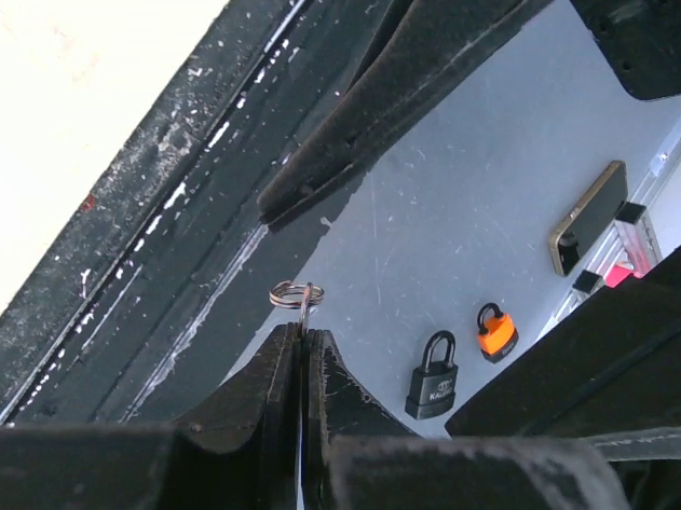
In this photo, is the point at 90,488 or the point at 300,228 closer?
the point at 90,488

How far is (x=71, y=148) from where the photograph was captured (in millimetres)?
239

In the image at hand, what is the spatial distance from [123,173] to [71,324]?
94 mm

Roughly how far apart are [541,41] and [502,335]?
304 mm

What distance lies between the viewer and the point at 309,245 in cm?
34.3

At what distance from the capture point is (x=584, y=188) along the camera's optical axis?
561mm

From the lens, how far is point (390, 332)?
432 millimetres

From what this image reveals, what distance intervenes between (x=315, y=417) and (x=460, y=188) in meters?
0.377

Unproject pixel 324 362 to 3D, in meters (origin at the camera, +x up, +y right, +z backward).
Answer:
(-0.025, -0.004, -0.105)

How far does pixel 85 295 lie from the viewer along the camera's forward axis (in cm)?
26.7

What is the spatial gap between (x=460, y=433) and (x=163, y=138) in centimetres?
23.3

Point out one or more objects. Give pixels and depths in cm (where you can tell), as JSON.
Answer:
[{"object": "key", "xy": [297, 294]}, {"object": "black padlock", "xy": [434, 375], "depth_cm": 46.5}]

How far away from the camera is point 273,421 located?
76mm

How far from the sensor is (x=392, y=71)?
3.42 inches

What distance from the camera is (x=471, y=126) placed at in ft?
1.334

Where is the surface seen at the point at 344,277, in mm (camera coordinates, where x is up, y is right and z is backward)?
(-18, 3, -376)

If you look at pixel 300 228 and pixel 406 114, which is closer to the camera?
pixel 406 114

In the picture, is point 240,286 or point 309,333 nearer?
point 309,333
